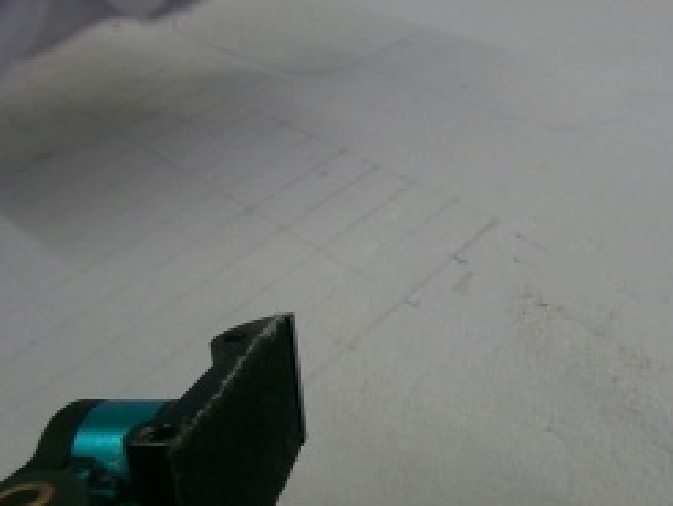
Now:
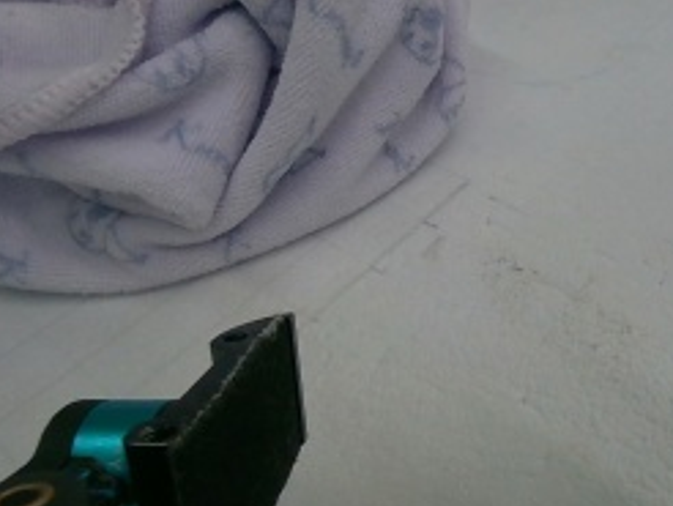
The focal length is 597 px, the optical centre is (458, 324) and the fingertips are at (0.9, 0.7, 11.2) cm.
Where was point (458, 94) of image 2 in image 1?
[484, 138]
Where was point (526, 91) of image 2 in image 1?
[550, 135]
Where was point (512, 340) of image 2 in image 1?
[537, 372]
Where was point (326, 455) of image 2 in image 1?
[362, 475]
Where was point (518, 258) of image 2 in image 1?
[543, 294]
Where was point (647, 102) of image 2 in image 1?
[666, 148]
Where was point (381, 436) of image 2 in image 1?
[414, 459]
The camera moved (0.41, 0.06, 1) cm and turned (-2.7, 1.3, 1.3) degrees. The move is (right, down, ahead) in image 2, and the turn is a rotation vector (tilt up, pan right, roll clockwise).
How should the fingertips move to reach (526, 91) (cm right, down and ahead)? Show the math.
In image 1: (550, 135)
Lens distortion: small
With the camera's turn undone = (550, 135) rotated by (2.7, -1.3, -1.3) degrees = (533, 102)
Shift in y = 102 - 91 = 11 px
Pixels from centre = 102 - 324 = -222 px
Depth = (focal length * move down - pixels from centre * move ahead) / shift = (597 * 0.06 - (-222) * 1) / 11 = (35.82 - (-222)) / 11 = 257.82 / 11 = 23.4 cm
Right of the camera = (x - centre x) * depth / focal length = (526 - 458) * 23.4 / 597 = 2.7 cm
Down from the camera = (y - centre y) * depth / focal length = (91 - 324) * 23.4 / 597 = -9.1 cm
From the fingertips = (right, down, depth) - fingertips = (2.7, -9.1, 23.4) - (0.9, 0.7, 11.2) = (1.8, -9.8, 12.2) cm
Would closing now pinch that exact spot? no
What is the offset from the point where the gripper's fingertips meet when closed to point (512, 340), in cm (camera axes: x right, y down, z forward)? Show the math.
In image 1: (537, 372)
Lens distortion: small
With the camera's turn undone = (537, 372) rotated by (2.7, -1.3, -1.3) degrees = (524, 342)
Shift in x = 524 - 512 = 12 px
Pixels from centre = 524 - 458 = 66 px
Depth = (focal length * move right - pixels from centre * move ahead) / shift = (597 * 0.41 - 66 * 1) / 12 = (244.77 - 66) / 12 = 178.77 / 12 = 14.9 cm
Right of the camera = (x - centre x) * depth / focal length = (512 - 458) * 14.9 / 597 = 1.3 cm
Down from the camera = (y - centre y) * depth / focal length = (340 - 324) * 14.9 / 597 = 0.4 cm
From the fingertips = (right, down, depth) - fingertips = (1.3, 0.4, 14.9) - (0.9, 0.7, 11.2) = (0.4, -0.3, 3.7) cm
Would closing now pinch that exact spot? no
